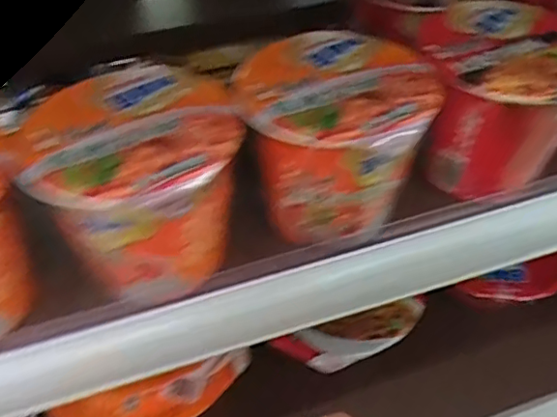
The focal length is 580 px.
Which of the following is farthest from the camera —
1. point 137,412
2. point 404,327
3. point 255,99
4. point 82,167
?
point 404,327

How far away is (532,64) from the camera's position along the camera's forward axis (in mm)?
341

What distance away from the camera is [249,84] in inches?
12.70

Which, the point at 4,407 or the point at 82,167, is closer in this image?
the point at 82,167

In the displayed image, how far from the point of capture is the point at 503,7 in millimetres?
385

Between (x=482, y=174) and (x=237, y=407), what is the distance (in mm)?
363

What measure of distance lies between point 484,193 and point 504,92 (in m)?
0.085

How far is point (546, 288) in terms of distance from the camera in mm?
605

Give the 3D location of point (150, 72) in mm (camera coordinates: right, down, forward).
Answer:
(-73, -78, 333)

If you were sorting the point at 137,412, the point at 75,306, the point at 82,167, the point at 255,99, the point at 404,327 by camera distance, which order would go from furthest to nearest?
the point at 404,327 → the point at 137,412 → the point at 75,306 → the point at 255,99 → the point at 82,167

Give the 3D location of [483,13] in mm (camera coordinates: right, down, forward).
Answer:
(137, -130, 387)

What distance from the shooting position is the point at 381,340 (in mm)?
550

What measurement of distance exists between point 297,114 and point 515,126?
12.7cm

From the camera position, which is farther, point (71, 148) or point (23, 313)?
point (23, 313)

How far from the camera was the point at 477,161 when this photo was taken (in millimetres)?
365

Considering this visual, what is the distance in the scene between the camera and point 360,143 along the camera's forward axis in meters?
0.281

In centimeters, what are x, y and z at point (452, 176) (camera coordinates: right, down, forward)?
(11.4, -2.1, 38.3)

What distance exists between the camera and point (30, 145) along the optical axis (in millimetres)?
284

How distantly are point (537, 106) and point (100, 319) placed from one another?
26.6cm

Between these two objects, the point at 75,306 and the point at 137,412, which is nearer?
the point at 75,306

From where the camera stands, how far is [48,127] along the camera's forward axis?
0.965 ft

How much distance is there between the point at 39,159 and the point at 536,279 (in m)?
0.512
